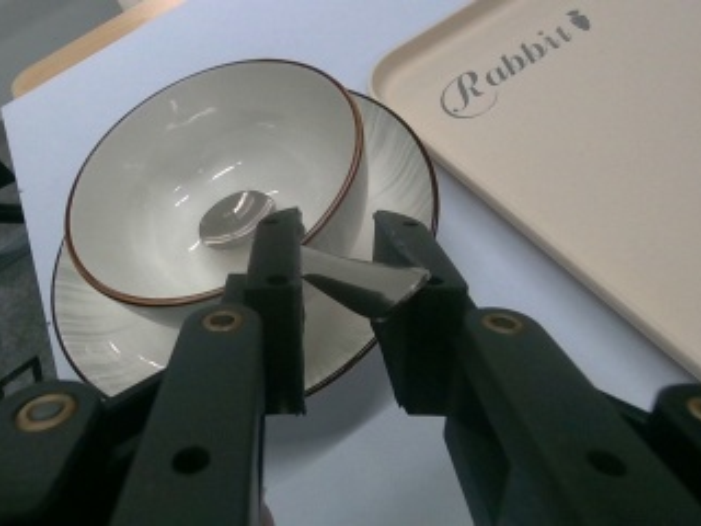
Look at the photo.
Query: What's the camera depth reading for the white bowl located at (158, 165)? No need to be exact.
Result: 20 centimeters
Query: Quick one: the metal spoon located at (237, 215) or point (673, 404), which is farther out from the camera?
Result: the metal spoon located at (237, 215)
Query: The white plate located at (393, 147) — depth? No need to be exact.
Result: 22 centimeters
